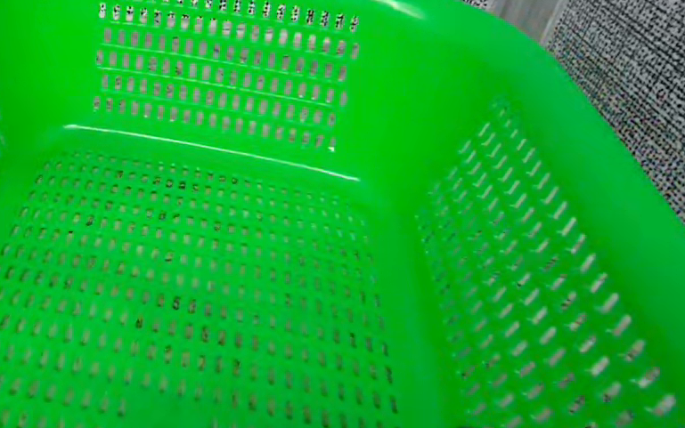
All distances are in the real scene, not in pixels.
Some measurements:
distance the spot at pixel (249,424) to the spot at pixel (296,36): 15.7 cm.
camera range to the spot at pixel (249,424): 21.8 cm.
the spot at pixel (165,114) depth: 29.2 cm.
the spot at pixel (241,62) / the spot at pixel (329,319) distance: 11.6 cm.
